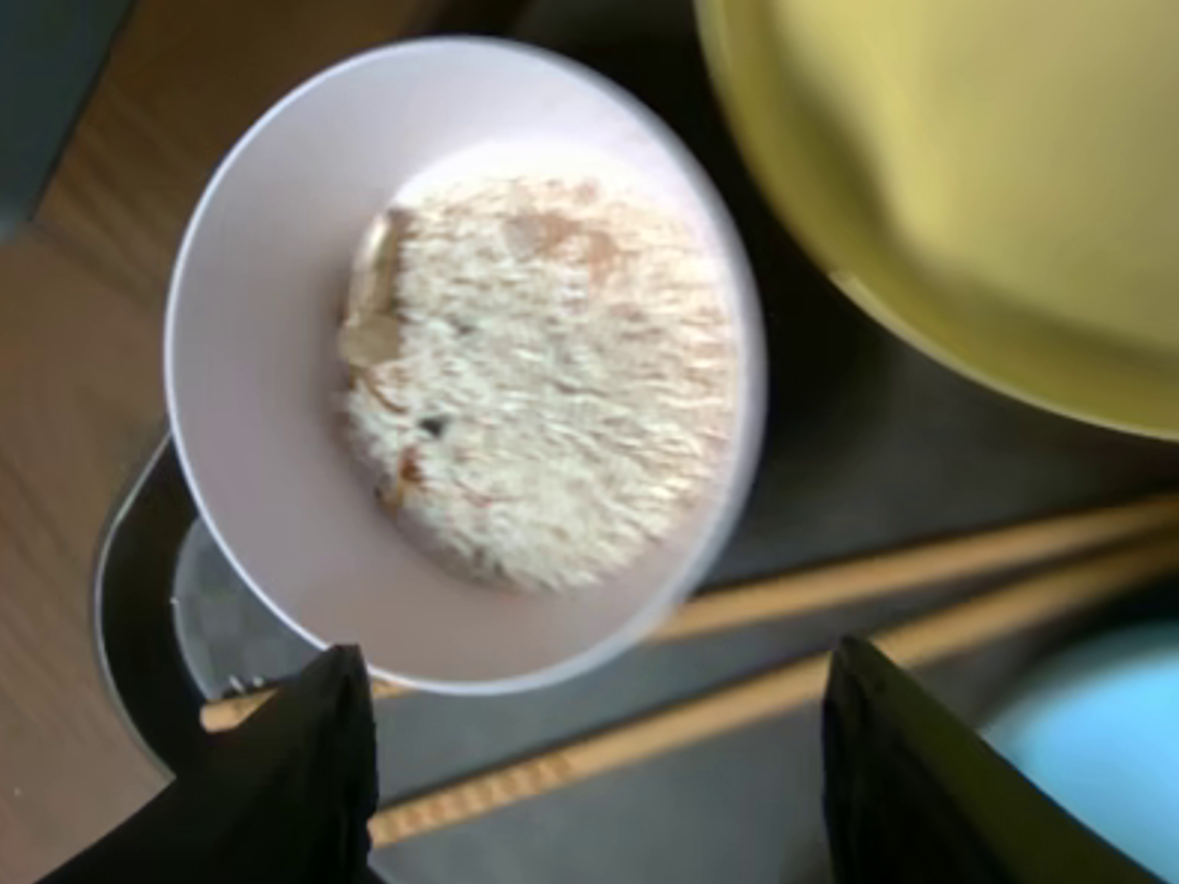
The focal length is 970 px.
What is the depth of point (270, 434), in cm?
20.9
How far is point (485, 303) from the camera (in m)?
0.207
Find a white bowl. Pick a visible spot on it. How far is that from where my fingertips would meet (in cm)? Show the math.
Where the fingertips would meet: at (577, 728), depth ≈ 9.5 cm
White bowl: at (425, 103), depth ≈ 18.7 cm
Ahead = object depth − fingertip depth = 18.7 − 9.5 = 9.2 cm
Right of the fingertips ≈ -2.9 cm
Down from the fingertips ≈ -8.7 cm
Total distance = √(ahead² + right² + down²) = √(9.2² + (-2.9)² + (-8.7)²) = 13.0 cm
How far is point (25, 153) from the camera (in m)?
0.255
